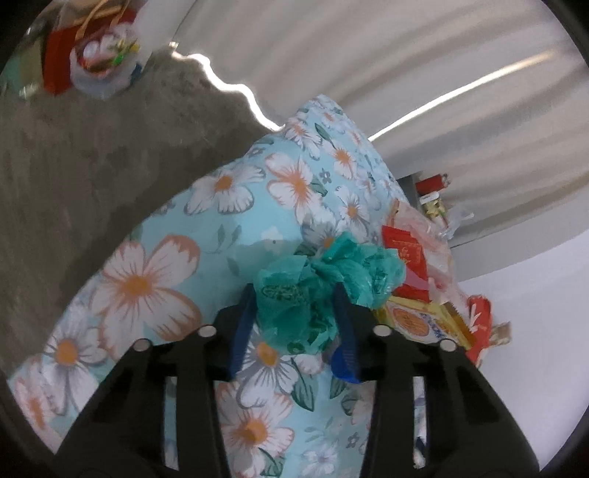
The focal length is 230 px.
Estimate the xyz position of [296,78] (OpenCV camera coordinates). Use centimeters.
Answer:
(0.6, -67.3, 80.5)

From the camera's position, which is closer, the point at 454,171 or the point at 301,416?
the point at 301,416

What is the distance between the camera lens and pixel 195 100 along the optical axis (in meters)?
0.77

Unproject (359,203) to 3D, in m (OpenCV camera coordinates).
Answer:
(0.071, -0.035, 0.241)

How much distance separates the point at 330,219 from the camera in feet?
0.63

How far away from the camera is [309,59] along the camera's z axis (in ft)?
2.37

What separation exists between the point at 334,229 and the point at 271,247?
0.227 ft

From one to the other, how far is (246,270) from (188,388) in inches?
3.24

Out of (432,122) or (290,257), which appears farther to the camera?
(432,122)

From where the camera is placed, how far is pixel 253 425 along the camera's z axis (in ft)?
0.30

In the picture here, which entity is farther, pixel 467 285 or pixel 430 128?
pixel 467 285

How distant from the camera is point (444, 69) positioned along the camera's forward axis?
0.55 meters

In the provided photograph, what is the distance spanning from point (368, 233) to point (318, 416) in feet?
0.59

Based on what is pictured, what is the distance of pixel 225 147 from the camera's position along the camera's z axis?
0.82 meters

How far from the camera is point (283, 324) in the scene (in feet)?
0.37

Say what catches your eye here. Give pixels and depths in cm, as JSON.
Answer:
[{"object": "flower-print table", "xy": [155, 265], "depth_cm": 10.5}, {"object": "crumpled teal plastic bag", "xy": [324, 283], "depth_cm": 12.2}]

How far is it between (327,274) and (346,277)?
12 mm

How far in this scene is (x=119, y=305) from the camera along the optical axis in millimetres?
85
